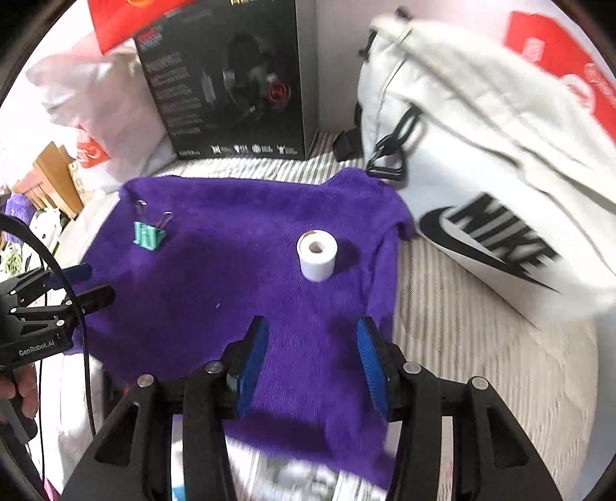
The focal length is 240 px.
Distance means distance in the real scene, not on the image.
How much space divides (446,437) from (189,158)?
17.89 inches

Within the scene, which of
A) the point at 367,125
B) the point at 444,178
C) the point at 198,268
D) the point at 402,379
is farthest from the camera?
the point at 198,268

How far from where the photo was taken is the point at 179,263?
8.21 inches

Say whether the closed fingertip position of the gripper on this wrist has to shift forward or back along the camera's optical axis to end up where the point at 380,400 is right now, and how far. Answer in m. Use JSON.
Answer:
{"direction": "back", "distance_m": 0.058}

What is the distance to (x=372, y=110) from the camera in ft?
0.53

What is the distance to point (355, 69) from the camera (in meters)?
0.23

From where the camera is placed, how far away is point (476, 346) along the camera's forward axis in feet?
0.53

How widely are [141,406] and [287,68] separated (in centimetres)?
27.4

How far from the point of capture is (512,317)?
169 millimetres

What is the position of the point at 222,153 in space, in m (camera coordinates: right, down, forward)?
(-0.129, -0.153, 0.293)

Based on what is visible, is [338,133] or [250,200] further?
[338,133]

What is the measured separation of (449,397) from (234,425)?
0.479 feet

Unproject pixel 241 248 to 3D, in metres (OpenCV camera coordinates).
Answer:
(-0.067, -0.012, 0.214)

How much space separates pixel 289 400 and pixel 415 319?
117 millimetres

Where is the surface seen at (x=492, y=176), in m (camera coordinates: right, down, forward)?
(0.123, -0.059, 0.120)

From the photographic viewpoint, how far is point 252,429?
0.13 m

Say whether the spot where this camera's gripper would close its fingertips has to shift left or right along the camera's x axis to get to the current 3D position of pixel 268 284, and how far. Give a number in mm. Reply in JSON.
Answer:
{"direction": "left", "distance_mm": 38}

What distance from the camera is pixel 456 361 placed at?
157 millimetres

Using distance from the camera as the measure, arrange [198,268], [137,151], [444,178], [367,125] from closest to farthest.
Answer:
[444,178] < [367,125] < [198,268] < [137,151]

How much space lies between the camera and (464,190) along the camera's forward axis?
137mm

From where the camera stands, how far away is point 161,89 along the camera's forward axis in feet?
0.64

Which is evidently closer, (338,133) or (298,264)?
(298,264)

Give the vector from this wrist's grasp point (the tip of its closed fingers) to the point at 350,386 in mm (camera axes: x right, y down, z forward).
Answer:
(25, 51, 19)

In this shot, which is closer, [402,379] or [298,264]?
[402,379]

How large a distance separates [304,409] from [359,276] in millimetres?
114

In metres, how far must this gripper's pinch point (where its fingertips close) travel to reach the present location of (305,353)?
0.05

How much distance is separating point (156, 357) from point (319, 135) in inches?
13.82
